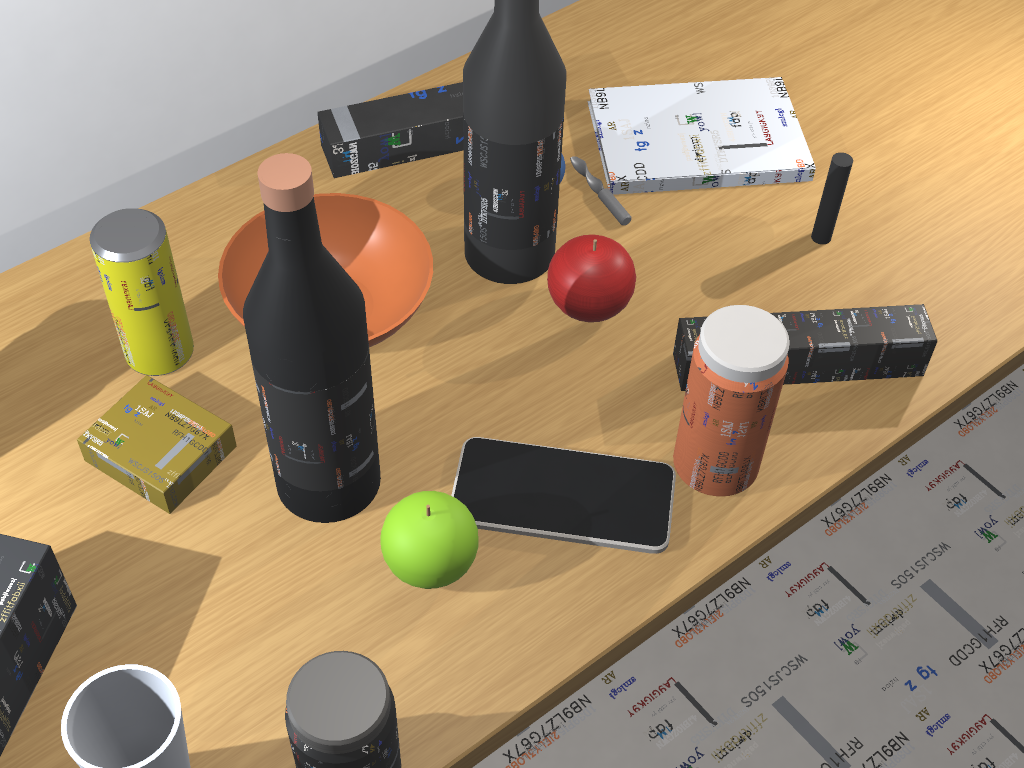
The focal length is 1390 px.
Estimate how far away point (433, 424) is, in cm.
104.4
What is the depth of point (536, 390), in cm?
106.6
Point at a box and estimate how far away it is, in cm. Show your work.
Position in the image: (157, 443)
Edge pixels: (108, 411), (208, 474)
Size in the image = sqrt((208 - 108)^2 + (474 - 411)^2) = 118 px
Actual size: about 8.8 cm
Distance from the camera = focal length * actual size / size in the image = 1390 * 8.8 / 118 = 103.7 cm
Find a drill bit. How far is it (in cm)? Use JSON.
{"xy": [602, 192], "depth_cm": 119.1}
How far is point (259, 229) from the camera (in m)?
1.113
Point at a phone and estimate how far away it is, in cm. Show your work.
Position in the image: (566, 494)
Edge pixels: (455, 479), (671, 510)
Size in the image = sqrt((671 - 455)^2 + (510 - 479)^2) = 218 px
Actual size: about 15.7 cm
Distance from the camera = focal length * actual size / size in the image = 1390 * 15.7 / 218 = 100.1 cm
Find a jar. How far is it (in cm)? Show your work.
Position in the image: (342, 714)
Edge pixels: (285, 709), (395, 709)
Size in the image = 395 - 285 = 110 px
Actual size: about 6.2 cm
Distance from the camera = focal length * actual size / size in the image = 1390 * 6.2 / 110 = 78.3 cm
